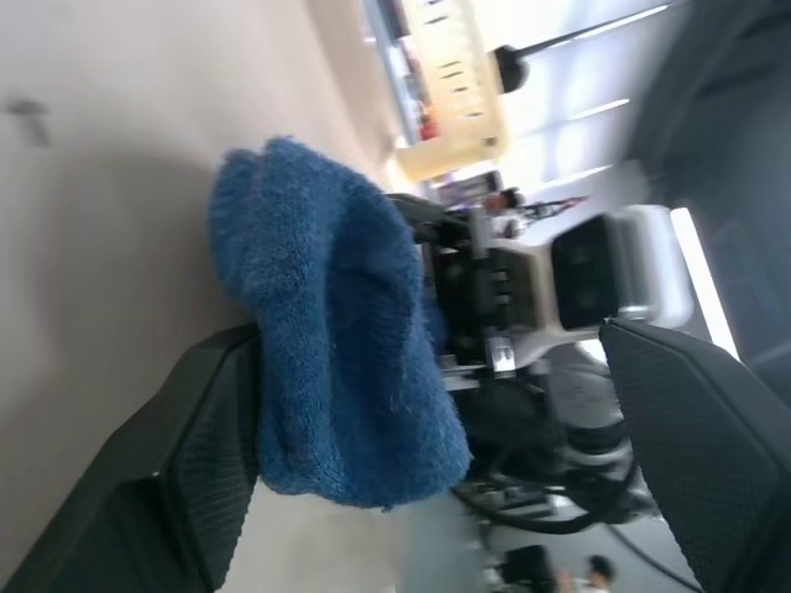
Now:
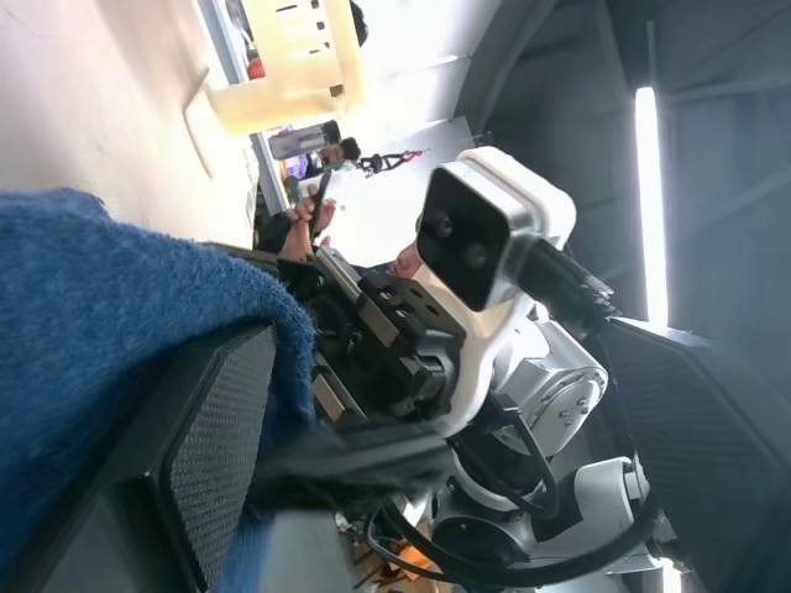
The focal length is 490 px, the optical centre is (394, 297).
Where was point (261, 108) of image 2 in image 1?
[434, 160]
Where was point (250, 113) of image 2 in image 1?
[426, 164]
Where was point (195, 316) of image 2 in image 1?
moved
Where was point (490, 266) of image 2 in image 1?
moved
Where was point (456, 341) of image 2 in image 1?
moved
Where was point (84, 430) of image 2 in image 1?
on the gripper
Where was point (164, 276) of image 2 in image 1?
moved
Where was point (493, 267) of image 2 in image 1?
moved
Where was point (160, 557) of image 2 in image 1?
on the gripper
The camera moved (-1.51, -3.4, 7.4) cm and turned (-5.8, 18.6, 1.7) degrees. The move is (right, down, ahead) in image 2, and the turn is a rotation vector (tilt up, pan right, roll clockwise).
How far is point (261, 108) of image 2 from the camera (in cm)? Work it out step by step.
In image 1: (434, 160)
Lens distortion: small
Corrected for the turn = (434, 160) rotated by (5.8, -18.6, -1.7) degrees = (266, 101)
Parallax in y = 101 - 108 = -7 px, too small to triangulate
Depth: about 35.1 cm
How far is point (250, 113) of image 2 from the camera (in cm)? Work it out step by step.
In image 1: (426, 164)
Lens distortion: small
Corrected for the turn = (426, 164) rotated by (5.8, -18.6, -1.7) degrees = (257, 104)
Parallax in y = 104 - 113 = -9 px, too small to triangulate
Depth: about 35.3 cm
